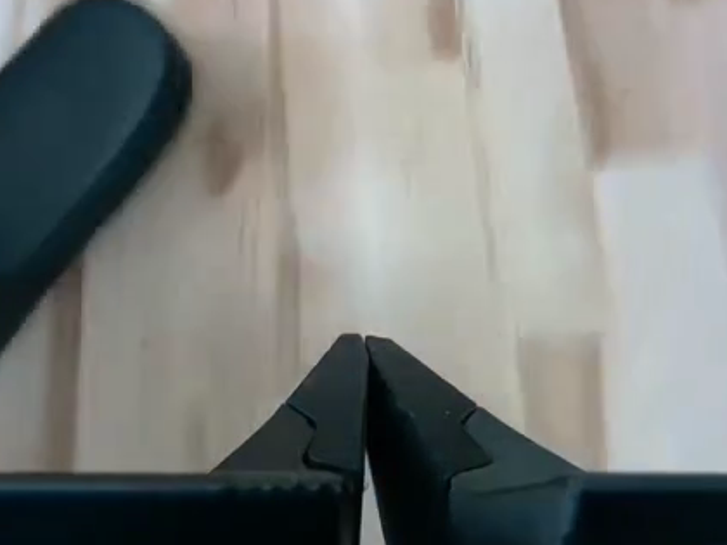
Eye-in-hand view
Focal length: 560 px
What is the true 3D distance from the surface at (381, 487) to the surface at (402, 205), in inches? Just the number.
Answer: 6.4
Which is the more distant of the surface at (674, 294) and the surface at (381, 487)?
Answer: surface at (674, 294)
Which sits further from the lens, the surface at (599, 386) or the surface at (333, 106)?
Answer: surface at (333, 106)
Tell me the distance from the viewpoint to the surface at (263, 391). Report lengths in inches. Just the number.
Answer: 8.8
